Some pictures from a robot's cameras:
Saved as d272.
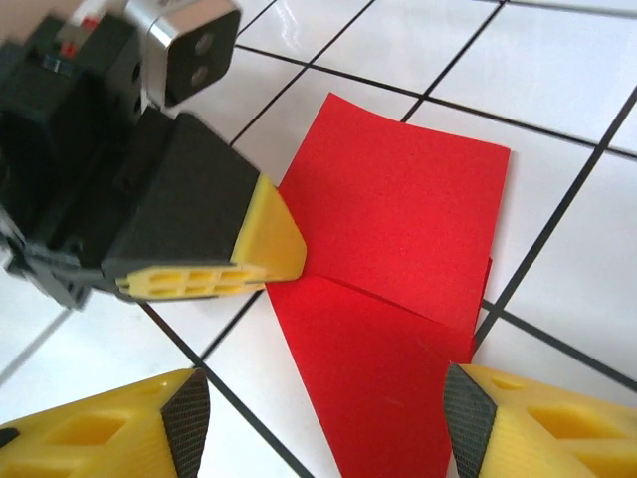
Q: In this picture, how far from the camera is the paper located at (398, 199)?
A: 206 mm
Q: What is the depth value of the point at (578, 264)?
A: 165 mm
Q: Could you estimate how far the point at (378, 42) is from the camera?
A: 284 mm
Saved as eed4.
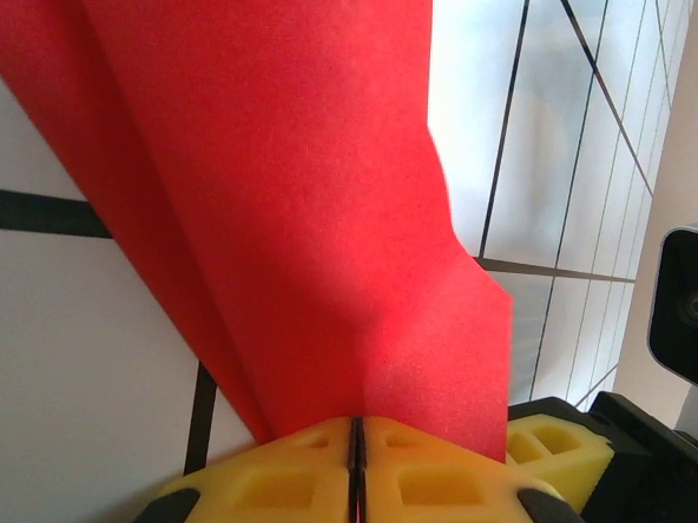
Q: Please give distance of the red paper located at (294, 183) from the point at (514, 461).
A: 99 mm
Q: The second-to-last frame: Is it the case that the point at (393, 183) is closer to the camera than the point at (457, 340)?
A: No
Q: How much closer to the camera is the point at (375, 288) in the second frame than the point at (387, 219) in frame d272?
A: 118 mm
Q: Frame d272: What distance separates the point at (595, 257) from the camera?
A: 164 mm
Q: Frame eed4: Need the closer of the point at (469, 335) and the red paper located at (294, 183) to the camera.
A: The red paper located at (294, 183)
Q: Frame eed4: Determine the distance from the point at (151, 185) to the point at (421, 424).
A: 72 mm
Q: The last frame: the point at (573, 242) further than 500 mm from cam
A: No
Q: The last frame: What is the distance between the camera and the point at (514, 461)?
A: 122 mm
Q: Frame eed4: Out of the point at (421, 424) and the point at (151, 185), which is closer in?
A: The point at (151, 185)
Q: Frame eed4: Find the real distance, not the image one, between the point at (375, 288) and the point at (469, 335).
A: 35 mm
